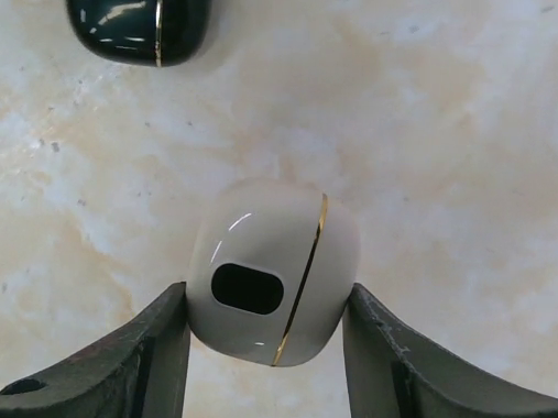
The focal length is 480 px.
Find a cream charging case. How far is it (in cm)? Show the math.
Location: (276, 246)
Edges: (251, 360), (292, 185)
Size in the image = √((292 − 251)² + (360 − 185)²) = 180 px
Real size ≈ 4.8 cm
Depth = focal length × real size ÷ size in the image = 480 × 4.8 ÷ 180 = 12.8 cm
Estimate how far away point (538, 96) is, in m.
0.196
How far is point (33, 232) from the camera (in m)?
0.181
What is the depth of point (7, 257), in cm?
18.3
